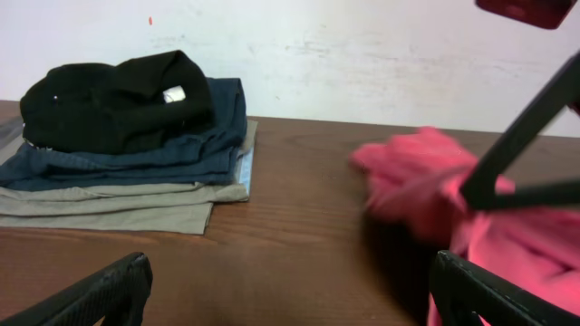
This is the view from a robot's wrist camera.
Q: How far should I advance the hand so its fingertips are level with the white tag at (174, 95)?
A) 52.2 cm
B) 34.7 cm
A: B) 34.7 cm
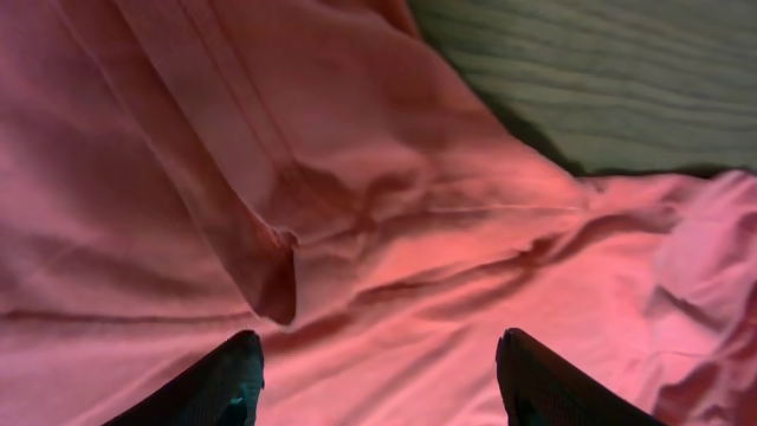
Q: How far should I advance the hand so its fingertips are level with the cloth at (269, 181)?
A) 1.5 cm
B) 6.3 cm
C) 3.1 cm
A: C) 3.1 cm
